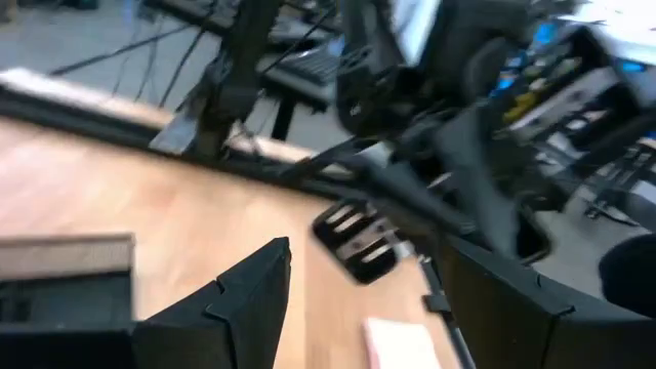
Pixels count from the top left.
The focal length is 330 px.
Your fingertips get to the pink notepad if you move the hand 0.062 meters right, 0.218 meters down and 0.176 meters forward.
